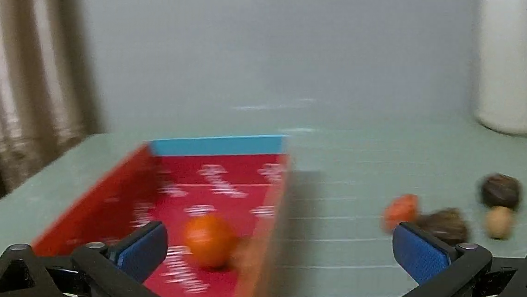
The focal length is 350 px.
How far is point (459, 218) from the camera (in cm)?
24.3
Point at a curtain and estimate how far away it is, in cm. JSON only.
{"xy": [22, 6], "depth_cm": 53.9}
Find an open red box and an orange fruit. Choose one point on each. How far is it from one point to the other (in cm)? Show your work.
Open red box: at (244, 173), depth ≈ 38.5 cm
Orange fruit: at (209, 240), depth ≈ 24.6 cm
Difference in the image plane ≈ 3.9 cm
Depth difference = 38.5 − 24.6 = 13.9 cm
Total distance = √(difference in the image plane² + depth difference²) = √(3.9² + 13.9²) = 14.4 cm
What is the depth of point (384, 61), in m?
0.56
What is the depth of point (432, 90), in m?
0.55
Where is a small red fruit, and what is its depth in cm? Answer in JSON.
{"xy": [400, 210], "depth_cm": 27.6}
